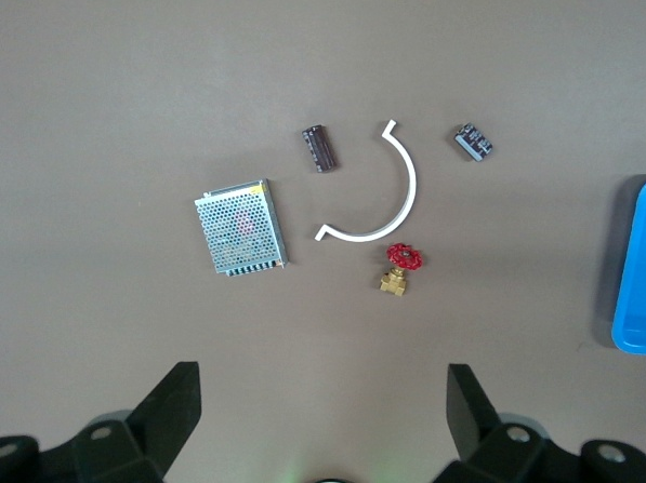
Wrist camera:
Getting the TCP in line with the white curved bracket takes 58 millimetres to the right and 19 millimetres up.
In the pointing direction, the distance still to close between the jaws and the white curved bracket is 443 millimetres.
